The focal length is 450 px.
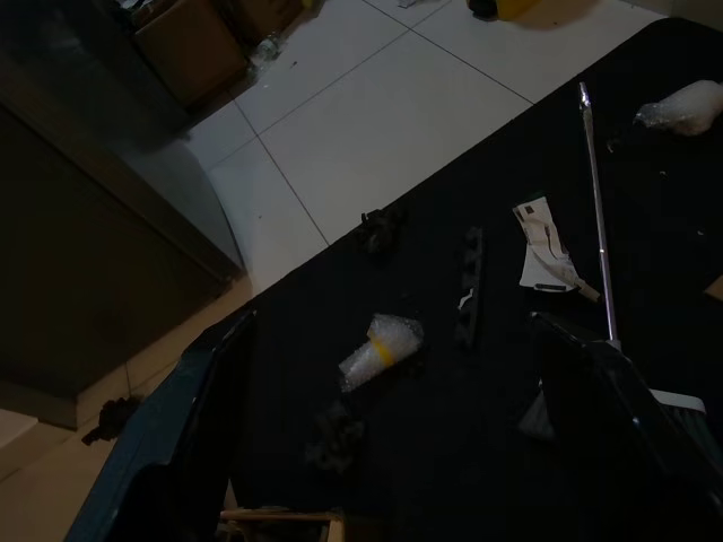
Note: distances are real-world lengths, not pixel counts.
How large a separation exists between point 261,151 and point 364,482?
2.476 feet

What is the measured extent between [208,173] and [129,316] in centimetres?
41.9

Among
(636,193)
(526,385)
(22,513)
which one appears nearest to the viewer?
(526,385)

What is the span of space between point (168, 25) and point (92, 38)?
0.732 feet

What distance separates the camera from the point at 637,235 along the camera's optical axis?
604 millimetres

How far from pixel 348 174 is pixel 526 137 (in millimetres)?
338

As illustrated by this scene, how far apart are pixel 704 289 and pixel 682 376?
0.116m

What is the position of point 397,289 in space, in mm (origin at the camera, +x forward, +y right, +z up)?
(703, 52, -28)

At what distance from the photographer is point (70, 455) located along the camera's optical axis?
0.805 metres

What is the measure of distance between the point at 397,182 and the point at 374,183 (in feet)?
0.151

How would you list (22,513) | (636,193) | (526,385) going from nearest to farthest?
(526,385)
(636,193)
(22,513)

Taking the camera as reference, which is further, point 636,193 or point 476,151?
point 476,151

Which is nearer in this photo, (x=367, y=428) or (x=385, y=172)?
(x=367, y=428)

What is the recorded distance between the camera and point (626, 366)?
0.080 meters

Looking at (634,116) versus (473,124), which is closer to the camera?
(634,116)

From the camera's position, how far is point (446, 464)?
0.552 metres

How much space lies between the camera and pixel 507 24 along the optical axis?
95.1 cm

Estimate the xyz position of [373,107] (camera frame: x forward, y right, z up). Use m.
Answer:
(0.969, 0.021, 0.356)

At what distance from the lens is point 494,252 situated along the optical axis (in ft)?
2.208

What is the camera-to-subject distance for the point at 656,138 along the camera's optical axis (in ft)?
2.193

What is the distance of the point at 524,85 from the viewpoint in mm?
844

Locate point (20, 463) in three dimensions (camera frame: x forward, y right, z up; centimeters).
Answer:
(82.0, -63.5, -35.4)

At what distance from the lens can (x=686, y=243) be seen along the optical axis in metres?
0.577
